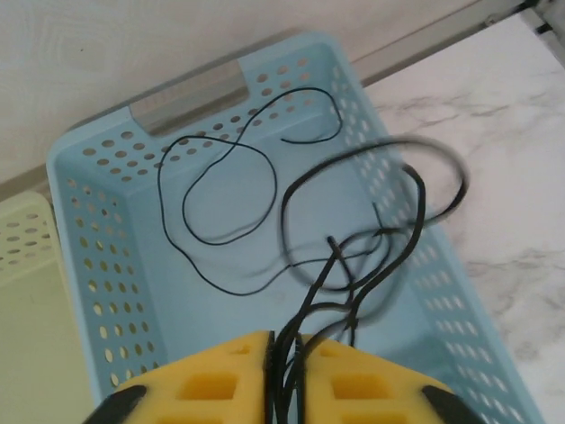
Q1. Is the point at [186, 257] nearer than 30in to the camera or not? Answer yes or no.
A1. Yes.

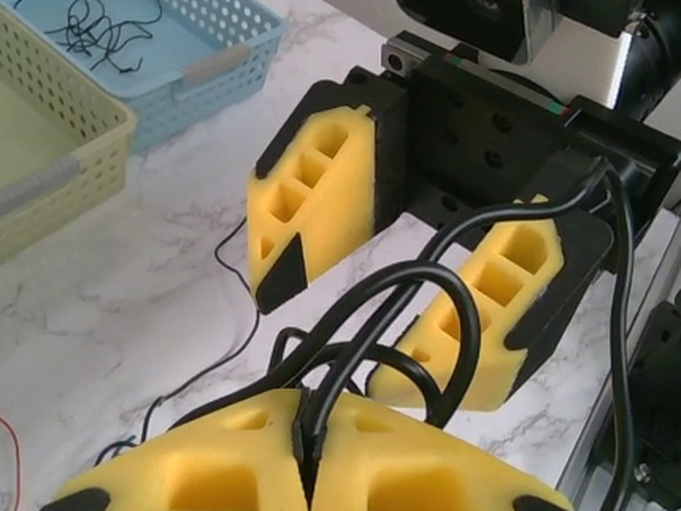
Q2. Is the point at [173, 364] nearer than 10in to the camera or not? Answer yes or no.
A2. No.

